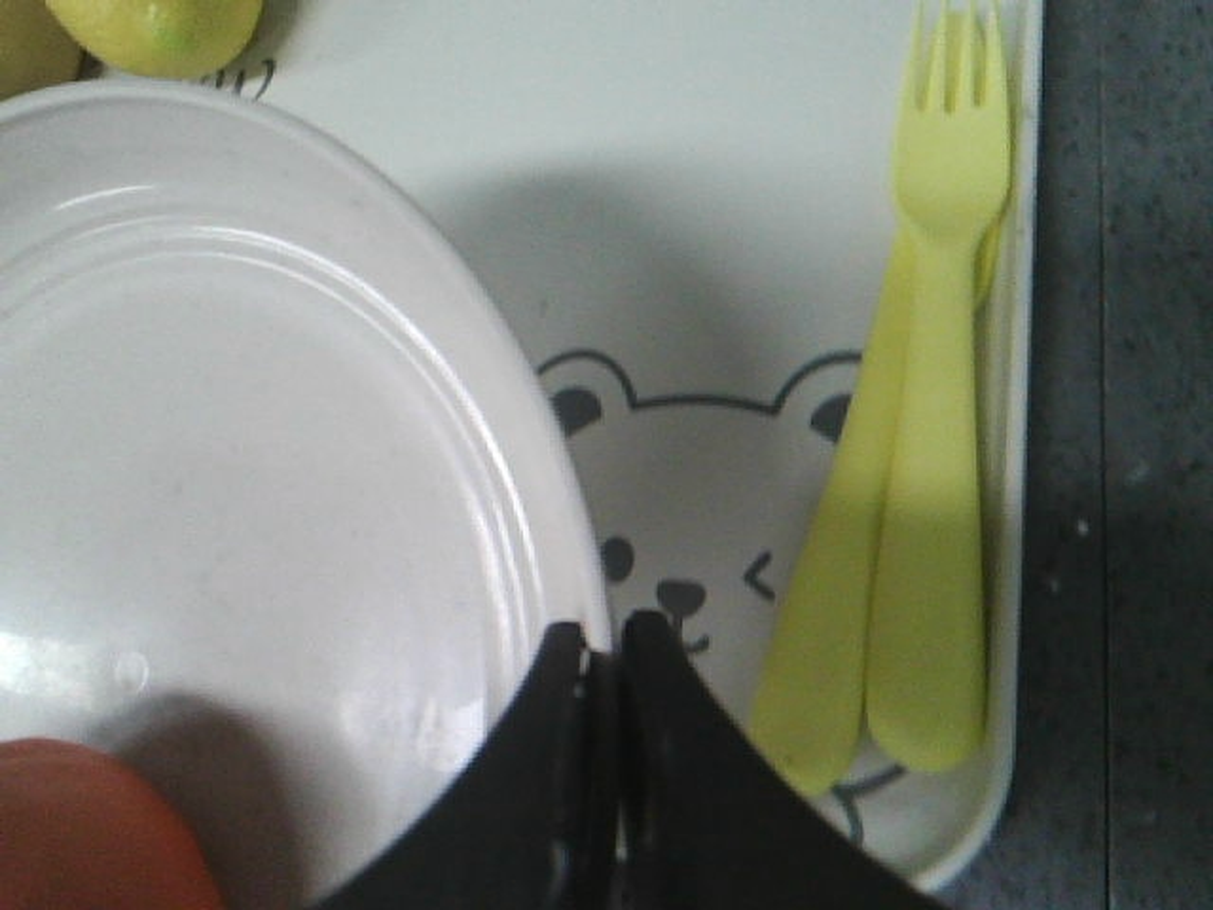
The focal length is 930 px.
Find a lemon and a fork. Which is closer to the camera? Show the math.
Lemon: pixel (175, 38), depth ≈ 27.9 cm
Fork: pixel (923, 681), depth ≈ 18.4 cm
Compare the depths: 18.4 < 27.9
Closer: fork
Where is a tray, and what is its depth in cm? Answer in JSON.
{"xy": [654, 175], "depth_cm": 24.5}
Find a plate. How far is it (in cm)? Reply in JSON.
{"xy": [296, 541], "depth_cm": 15.5}
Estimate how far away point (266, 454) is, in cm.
15.9
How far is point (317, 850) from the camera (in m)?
0.15
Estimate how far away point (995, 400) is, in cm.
19.1
